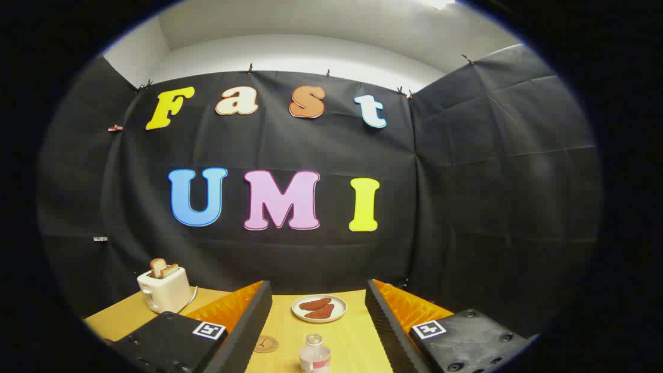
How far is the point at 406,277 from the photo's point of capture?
94.0 centimetres

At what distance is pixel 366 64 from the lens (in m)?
1.187

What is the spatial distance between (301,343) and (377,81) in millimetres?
1621

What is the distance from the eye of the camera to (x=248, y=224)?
2.546 feet

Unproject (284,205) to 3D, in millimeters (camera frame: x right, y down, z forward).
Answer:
(-206, 91, 832)

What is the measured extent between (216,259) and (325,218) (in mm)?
553

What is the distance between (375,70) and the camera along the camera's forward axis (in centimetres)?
119.7

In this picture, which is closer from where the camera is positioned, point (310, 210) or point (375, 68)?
point (310, 210)

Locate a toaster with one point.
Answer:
(163, 291)

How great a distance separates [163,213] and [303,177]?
72.9 cm

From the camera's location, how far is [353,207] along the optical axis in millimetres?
915

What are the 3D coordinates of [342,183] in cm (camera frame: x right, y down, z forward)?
(5.4, -1.7, 92.4)

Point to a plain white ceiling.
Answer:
(305,22)

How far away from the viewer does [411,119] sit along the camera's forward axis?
114.9cm

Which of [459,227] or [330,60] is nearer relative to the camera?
[459,227]

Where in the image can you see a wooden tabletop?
(354, 350)

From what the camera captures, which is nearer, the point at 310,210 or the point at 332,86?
the point at 310,210

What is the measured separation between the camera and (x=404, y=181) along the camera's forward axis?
102.9 cm

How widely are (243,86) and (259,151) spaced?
0.493 m

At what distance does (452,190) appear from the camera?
846 millimetres
